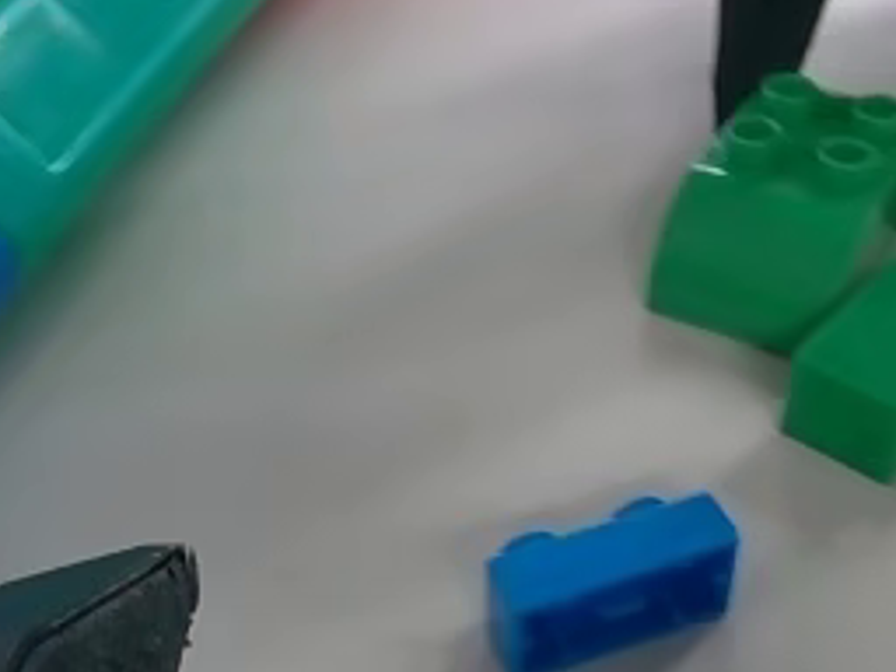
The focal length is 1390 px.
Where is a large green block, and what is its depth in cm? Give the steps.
Position in the image: (789, 211)
Edge pixels: (686, 178), (890, 243)
Size in the image = sqrt((890 - 686)**2 + (243 - 178)**2) = 214 px
True size ~ 3.5 cm
Depth = focal length * true size / size in the image = 1390 * 3.5 / 214 = 22.7 cm
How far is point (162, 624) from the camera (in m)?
0.094
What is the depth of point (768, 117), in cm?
23.4
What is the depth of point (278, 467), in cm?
20.2
